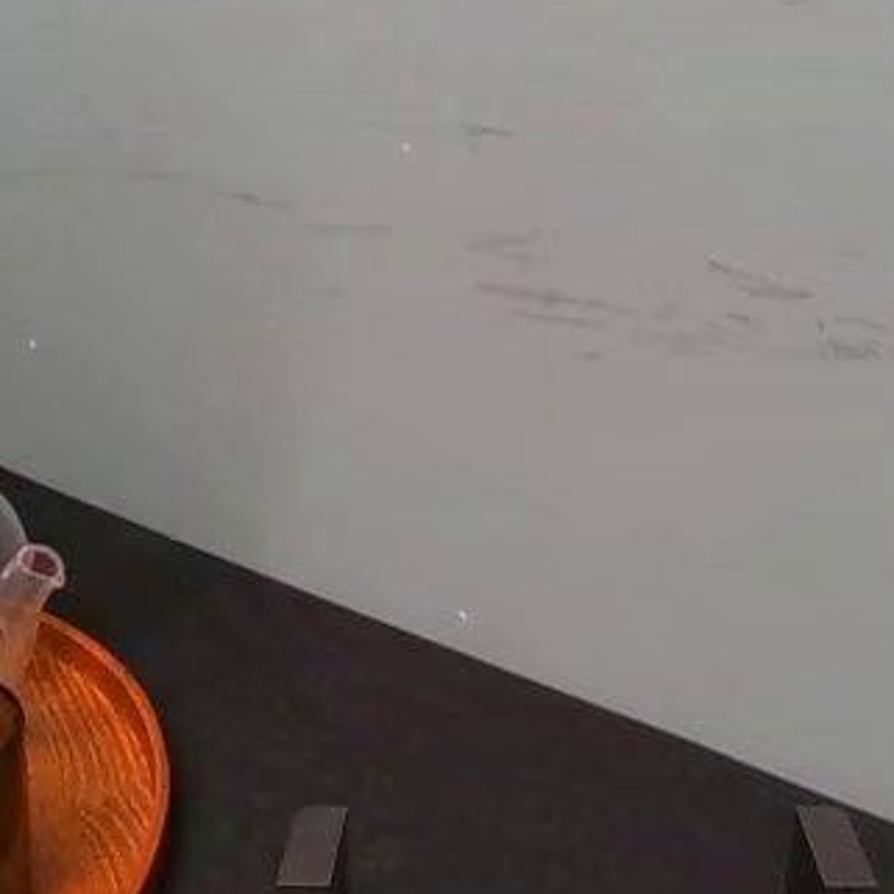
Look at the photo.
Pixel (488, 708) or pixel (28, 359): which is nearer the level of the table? pixel (488, 708)
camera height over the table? 231 millimeters
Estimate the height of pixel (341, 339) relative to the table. 122 millimeters
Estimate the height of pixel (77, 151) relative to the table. 182 millimeters
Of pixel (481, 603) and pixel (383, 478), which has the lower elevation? pixel (481, 603)
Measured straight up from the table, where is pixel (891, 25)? 269 millimeters
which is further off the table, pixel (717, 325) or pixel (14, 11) pixel (14, 11)
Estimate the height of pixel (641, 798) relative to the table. 0 millimeters
